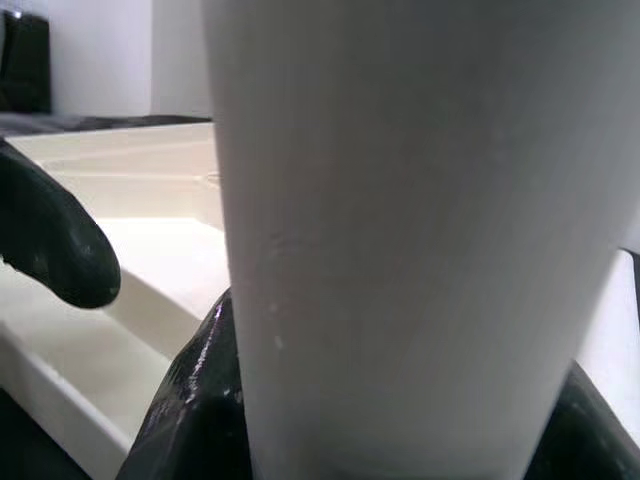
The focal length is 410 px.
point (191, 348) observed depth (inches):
2.6
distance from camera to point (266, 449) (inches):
2.4
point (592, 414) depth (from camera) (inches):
2.4
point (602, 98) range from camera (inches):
1.8
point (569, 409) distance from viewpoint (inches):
2.4
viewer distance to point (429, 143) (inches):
1.8
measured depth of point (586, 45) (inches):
1.7
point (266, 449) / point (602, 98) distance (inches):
2.5
